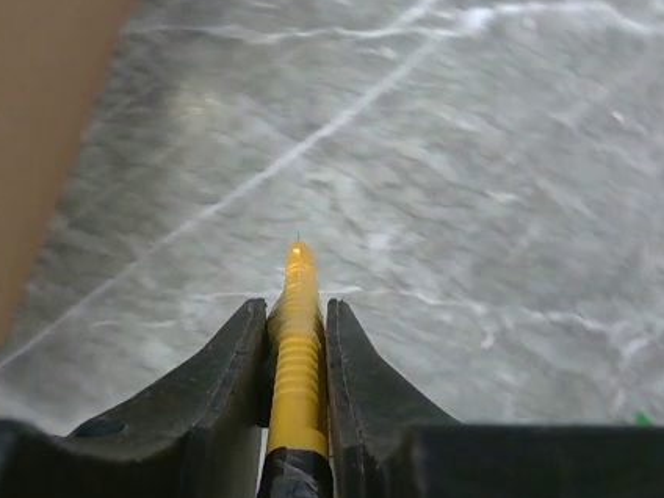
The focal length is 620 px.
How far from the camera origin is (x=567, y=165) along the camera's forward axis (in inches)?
14.34

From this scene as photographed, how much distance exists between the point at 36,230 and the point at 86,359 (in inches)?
3.01

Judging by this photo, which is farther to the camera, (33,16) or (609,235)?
(609,235)

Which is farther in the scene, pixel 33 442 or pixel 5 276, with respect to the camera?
pixel 5 276

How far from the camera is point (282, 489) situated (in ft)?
0.28

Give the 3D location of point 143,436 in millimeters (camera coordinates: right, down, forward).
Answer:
(-22, 22, 71)

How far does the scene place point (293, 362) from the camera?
0.375 ft

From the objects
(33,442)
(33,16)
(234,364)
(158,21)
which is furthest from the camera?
(158,21)

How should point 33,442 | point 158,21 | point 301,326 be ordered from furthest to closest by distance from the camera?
point 158,21
point 301,326
point 33,442

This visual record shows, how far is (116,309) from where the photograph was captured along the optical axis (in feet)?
1.12

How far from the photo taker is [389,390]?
91 millimetres

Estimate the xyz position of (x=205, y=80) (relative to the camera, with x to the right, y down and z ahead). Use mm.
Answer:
(-70, -93, 338)

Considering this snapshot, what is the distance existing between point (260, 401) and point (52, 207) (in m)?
0.26

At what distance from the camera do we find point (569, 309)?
1.213 ft

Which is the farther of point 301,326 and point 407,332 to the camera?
point 407,332

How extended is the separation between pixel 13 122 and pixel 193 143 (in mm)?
108

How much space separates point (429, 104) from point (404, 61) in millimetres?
28

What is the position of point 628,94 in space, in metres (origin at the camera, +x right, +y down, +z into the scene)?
(0.176, -0.092, 0.366)

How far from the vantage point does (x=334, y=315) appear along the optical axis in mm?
131

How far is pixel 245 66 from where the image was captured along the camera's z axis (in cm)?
34.0

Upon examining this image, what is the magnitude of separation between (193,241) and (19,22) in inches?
5.91

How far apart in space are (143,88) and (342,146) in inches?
4.51

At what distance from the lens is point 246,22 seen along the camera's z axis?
0.34 m
